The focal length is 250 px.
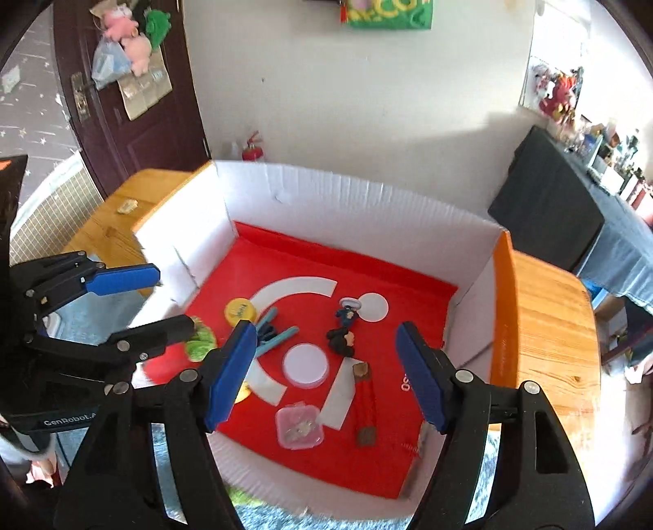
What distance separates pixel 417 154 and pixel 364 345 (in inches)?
43.85

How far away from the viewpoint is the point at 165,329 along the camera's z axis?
0.363 feet

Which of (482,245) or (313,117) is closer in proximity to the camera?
(482,245)

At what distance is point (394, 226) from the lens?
0.677 ft

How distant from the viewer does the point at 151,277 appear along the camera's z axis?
5.99 inches

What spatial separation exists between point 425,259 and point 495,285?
0.07m

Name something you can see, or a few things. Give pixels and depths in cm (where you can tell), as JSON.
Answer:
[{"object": "pink clear case", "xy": [299, 426]}, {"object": "red floor", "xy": [380, 449], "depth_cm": 15.1}]

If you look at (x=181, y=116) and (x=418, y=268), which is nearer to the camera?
(x=418, y=268)

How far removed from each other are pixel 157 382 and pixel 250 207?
0.20 meters

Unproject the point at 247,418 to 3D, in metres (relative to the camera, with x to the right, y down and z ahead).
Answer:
(-0.063, 0.130, 0.170)

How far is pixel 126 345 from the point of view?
0.289 feet

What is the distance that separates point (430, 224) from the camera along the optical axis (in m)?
0.19

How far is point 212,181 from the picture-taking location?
0.23 m

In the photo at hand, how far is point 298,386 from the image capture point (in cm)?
19.0

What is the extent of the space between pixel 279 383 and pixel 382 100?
1137 millimetres

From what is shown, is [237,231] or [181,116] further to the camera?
[181,116]

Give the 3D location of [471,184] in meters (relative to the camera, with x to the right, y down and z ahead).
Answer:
(0.730, -0.376, 1.060)

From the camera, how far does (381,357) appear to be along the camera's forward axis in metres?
0.21
